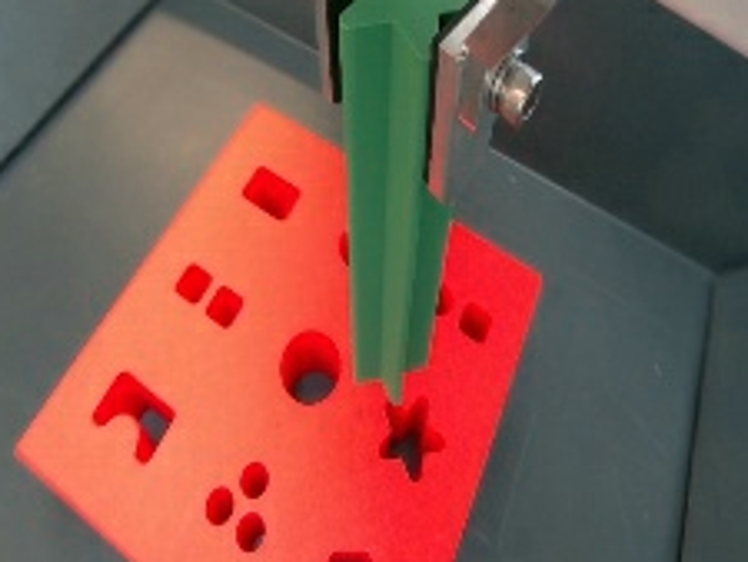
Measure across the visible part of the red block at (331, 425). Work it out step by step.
Actual size: about 23.0 cm
Edge pixels: (129, 286), (468, 520)
Apparent size = sqrt((468 - 129)^2 + (520 - 286)^2) = 412 px
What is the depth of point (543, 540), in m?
0.32
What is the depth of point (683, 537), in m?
0.33
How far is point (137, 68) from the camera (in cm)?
47.3
